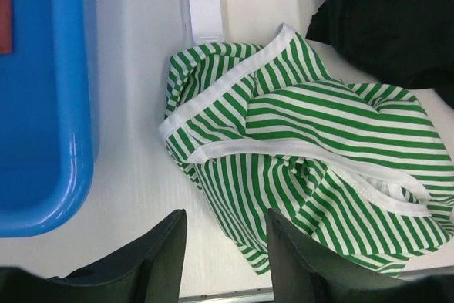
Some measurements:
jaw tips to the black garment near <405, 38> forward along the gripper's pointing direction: 18.6 cm
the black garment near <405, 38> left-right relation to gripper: right
